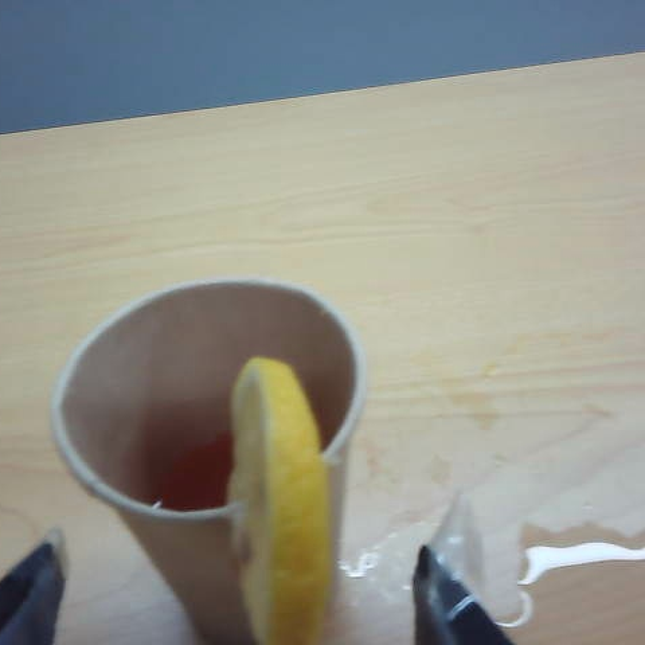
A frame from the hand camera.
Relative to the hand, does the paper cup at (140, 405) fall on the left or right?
left
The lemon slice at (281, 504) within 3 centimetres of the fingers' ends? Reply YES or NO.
YES
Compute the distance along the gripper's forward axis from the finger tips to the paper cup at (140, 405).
7.4 centimetres
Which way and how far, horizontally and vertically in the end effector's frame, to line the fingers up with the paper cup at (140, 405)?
3.4 centimetres left and 2.4 centimetres down
